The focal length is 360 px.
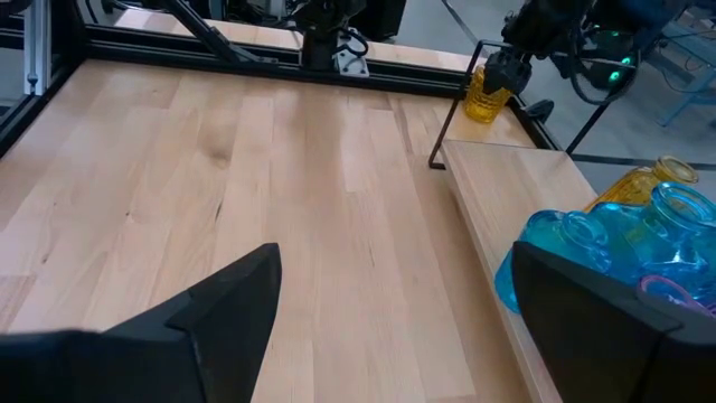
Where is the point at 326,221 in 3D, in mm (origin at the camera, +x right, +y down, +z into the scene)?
(-36, 21, 415)

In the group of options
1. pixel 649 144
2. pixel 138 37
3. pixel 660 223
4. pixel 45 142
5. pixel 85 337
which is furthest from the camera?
pixel 649 144

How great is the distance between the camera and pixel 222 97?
21.10 inches

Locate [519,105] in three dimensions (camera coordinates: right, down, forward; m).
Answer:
(0.295, -0.176, 0.663)

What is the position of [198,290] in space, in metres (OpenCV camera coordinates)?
(-0.032, 0.018, 0.074)

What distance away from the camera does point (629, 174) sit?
1.191ft

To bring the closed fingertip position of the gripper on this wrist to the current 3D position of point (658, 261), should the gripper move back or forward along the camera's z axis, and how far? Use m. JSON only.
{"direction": "forward", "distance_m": 0.153}

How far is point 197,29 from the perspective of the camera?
531mm

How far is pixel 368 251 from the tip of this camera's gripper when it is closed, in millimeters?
291

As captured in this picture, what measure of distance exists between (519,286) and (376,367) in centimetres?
24.8

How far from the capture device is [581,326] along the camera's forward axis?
7.7cm

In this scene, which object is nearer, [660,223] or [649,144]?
[660,223]

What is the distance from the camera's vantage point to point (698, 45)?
103.09 inches

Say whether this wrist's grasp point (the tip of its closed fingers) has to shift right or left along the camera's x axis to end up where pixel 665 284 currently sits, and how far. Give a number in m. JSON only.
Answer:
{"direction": "right", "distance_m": 0.186}

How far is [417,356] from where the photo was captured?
0.329 m

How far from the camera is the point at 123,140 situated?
440mm

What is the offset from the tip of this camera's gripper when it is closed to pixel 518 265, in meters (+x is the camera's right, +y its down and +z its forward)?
(0.034, -0.001, -0.009)

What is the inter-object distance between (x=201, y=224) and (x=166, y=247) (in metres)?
0.041

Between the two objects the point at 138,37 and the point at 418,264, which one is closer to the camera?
the point at 418,264

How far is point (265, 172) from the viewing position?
448 millimetres

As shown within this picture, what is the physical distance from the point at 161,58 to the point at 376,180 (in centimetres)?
38.4

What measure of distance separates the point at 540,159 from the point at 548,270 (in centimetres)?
47.3

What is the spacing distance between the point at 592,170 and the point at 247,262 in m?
2.448

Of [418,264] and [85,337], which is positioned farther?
[418,264]

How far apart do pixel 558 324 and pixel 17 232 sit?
0.442 meters

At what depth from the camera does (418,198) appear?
0.469 m

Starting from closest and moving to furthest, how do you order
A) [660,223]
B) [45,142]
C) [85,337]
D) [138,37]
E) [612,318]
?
[85,337]
[612,318]
[660,223]
[45,142]
[138,37]
